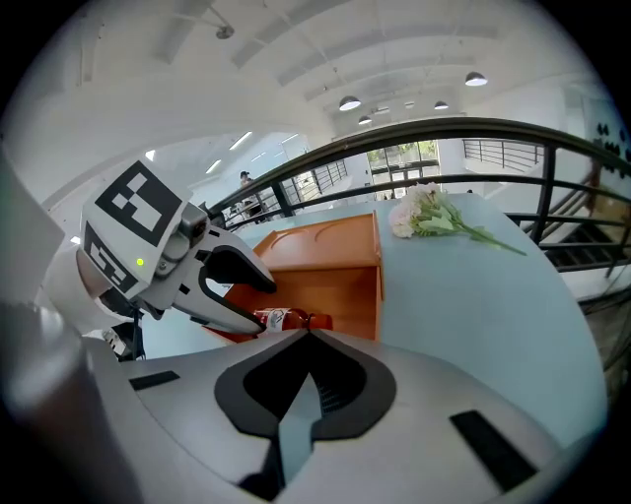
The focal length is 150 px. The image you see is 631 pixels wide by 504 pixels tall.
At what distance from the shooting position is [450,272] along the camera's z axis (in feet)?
0.596

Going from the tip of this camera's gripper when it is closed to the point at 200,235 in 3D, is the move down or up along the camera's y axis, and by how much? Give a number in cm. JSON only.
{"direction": "up", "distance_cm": 7.3}

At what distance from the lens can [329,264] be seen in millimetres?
199

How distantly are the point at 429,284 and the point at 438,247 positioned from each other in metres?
0.100

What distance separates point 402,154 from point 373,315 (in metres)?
5.386

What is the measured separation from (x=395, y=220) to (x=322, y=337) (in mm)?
290

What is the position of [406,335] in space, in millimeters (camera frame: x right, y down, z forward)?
(112, 94, 146)

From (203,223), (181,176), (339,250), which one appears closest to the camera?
(203,223)

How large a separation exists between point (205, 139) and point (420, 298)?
482.1cm

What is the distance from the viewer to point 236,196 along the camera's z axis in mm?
878

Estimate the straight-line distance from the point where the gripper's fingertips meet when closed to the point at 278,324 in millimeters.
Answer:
64

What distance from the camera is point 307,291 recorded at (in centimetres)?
24.9

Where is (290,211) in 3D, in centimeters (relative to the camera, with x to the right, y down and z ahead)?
(-12.8, -26.5, 85.7)

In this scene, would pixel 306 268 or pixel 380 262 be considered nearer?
pixel 380 262

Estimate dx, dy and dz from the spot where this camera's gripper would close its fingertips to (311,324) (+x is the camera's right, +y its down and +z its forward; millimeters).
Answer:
(6, 22, 46)

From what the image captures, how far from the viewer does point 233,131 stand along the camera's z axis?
7.613 ft

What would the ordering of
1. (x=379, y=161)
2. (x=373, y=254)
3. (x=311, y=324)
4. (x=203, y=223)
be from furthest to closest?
(x=379, y=161)
(x=373, y=254)
(x=311, y=324)
(x=203, y=223)

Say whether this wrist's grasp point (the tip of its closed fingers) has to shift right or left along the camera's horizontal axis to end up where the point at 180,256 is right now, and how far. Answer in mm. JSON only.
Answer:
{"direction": "left", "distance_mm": 101}

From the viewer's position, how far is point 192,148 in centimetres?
262.1

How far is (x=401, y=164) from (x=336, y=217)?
5019 millimetres

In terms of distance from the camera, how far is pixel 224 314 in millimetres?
121

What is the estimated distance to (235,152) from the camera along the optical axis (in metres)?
3.680

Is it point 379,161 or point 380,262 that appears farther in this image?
point 379,161

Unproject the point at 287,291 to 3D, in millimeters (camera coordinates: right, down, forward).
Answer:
(-45, 67, 266)

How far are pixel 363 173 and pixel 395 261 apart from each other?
5.471m

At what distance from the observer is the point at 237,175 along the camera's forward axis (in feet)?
13.821
